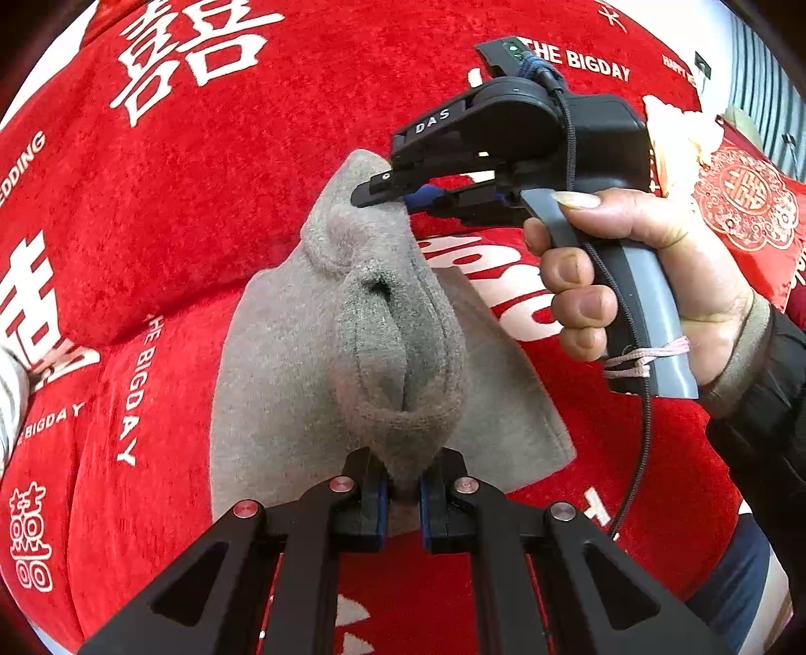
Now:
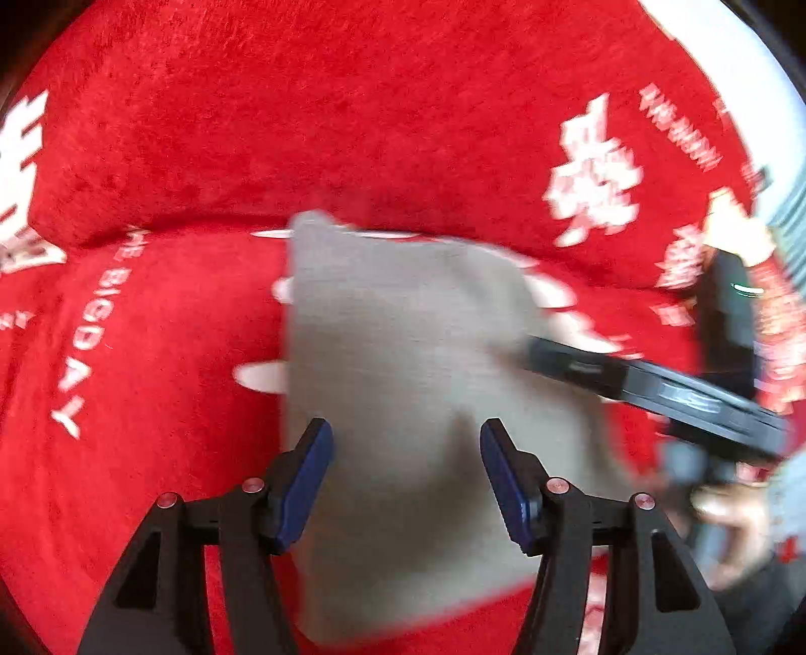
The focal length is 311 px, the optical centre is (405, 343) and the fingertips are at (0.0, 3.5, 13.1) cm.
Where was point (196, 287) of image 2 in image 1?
[209, 342]
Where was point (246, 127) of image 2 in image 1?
[206, 218]
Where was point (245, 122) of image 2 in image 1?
[204, 215]
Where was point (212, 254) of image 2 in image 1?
[215, 317]
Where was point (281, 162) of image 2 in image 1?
[239, 234]
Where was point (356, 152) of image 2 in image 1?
[289, 206]
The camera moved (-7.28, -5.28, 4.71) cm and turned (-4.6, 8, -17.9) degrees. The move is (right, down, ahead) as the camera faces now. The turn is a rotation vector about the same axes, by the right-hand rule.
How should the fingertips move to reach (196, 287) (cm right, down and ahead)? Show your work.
In image 1: (209, 342)
Lens distortion: too large to triangulate
Estimated depth ≈ 23.4 cm
Right of the camera ≈ -19.1 cm
Down from the camera ≈ -5.1 cm
From the fingertips = (right, down, depth) - fingertips = (-19.1, -5.1, 23.4) - (0.0, 3.5, 13.1) = (-19.1, -8.6, 10.3) cm
Is that point where the fingertips would close? no
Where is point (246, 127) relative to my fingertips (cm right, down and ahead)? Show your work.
In image 1: (206, 218)
Lens distortion: too large to triangulate
Estimated depth ≈ 19.1 cm
Right of the camera ≈ -13.6 cm
Down from the camera ≈ -18.4 cm
From the fingertips = (right, down, depth) - fingertips = (-13.6, -18.4, 19.1) - (0.0, 3.5, 13.1) = (-13.6, -21.9, 6.0) cm
Is that point where the fingertips would close? no
